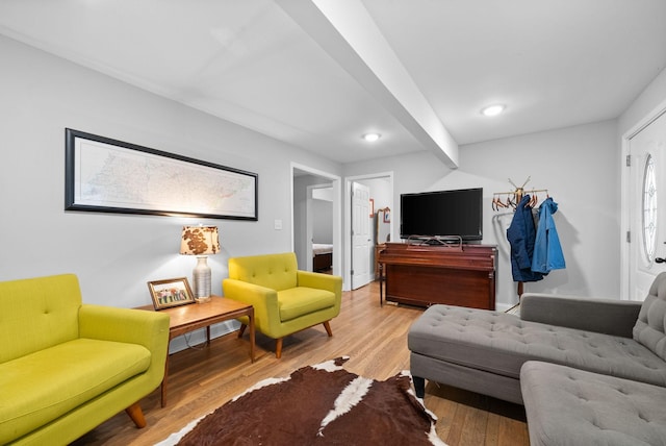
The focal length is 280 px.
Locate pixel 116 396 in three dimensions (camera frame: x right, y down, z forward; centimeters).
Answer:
(-108, 86, 139)

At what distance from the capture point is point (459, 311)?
2.11 meters

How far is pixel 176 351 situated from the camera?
8.21 feet

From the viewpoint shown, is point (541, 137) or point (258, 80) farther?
point (541, 137)

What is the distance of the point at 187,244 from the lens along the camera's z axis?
2.30 m

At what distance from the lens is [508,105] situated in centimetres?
271

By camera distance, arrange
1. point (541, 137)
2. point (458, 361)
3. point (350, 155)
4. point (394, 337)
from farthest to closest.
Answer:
point (350, 155) → point (541, 137) → point (394, 337) → point (458, 361)

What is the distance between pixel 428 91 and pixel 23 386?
303 cm

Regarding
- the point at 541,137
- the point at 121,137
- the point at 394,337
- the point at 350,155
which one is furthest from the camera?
the point at 350,155

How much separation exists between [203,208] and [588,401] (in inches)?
115

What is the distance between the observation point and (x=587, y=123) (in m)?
3.19

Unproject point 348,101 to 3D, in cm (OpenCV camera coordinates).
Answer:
(14, -111, 257)

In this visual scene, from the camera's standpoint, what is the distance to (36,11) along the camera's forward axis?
154 centimetres

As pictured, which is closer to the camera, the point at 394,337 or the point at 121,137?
the point at 121,137

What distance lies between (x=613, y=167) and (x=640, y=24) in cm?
201

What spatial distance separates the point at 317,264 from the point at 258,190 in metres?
3.85

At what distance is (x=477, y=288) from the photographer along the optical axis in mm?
3400

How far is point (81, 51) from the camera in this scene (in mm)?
1864

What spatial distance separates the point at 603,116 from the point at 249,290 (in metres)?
4.00

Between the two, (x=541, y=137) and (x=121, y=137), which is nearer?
(x=121, y=137)

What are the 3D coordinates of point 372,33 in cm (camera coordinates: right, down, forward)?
(22, -108, 160)

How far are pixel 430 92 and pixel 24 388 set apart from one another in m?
3.05

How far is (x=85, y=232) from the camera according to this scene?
6.58 feet
